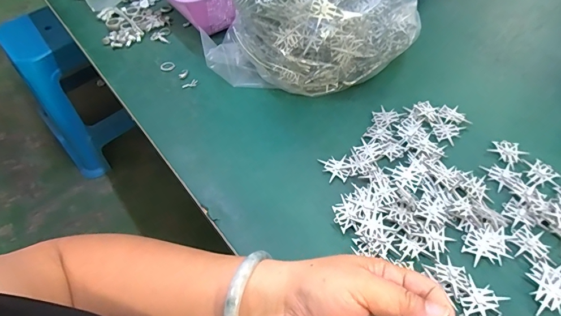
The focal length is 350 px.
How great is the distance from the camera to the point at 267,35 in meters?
0.426

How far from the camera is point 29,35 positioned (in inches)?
42.17

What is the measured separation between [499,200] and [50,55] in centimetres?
115.1

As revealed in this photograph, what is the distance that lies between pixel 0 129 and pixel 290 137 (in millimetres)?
1570

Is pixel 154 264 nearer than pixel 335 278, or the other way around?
pixel 335 278

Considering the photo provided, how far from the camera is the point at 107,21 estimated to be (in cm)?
59.8

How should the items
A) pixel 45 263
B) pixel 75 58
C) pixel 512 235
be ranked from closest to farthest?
1. pixel 45 263
2. pixel 512 235
3. pixel 75 58

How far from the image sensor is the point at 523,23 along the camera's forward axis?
1.773 feet

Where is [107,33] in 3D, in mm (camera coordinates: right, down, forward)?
(-290, -208, 581)

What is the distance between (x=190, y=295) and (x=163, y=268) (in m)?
0.035

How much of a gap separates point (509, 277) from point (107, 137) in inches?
49.45

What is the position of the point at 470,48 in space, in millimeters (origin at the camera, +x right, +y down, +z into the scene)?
(280, -162, 511)

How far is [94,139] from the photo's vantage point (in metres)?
1.235

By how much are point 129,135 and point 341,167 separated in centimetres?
104.0

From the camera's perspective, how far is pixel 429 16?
561 mm

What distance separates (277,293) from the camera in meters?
0.231

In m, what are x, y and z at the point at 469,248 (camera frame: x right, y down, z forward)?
(0.173, 0.083, 0.318)

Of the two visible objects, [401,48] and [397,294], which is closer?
[397,294]

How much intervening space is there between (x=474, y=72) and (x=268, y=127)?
0.296 meters

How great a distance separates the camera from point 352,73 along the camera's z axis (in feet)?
1.486

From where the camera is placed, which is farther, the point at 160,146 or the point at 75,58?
the point at 75,58

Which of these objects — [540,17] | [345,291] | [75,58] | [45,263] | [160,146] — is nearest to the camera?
[345,291]

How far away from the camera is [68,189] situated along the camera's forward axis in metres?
1.281
